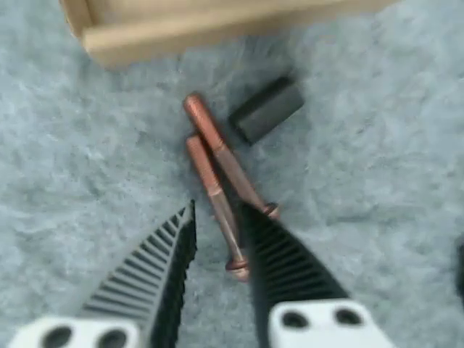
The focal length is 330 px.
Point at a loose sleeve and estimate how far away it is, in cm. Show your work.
Pixel: (267, 110)
Opposite edges: (236, 133), (296, 85)
Apparent size = √((296 - 236)² + (133 - 85)²) = 77 px
Actual size ≈ 3.3 cm
Depth = focal length · actual size / apparent size = 330 · 3.3 / 77 = 14.1 cm
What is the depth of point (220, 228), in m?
0.15
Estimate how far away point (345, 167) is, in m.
0.15
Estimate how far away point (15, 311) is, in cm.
14.6
